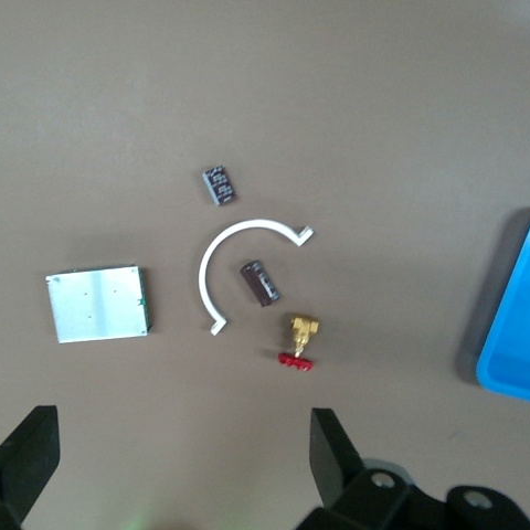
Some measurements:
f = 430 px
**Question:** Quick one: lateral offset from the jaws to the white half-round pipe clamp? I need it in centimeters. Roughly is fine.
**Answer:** Right 13 cm

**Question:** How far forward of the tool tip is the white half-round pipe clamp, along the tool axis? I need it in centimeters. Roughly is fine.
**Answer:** 42 cm

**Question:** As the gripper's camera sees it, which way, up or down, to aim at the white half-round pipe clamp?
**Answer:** Up

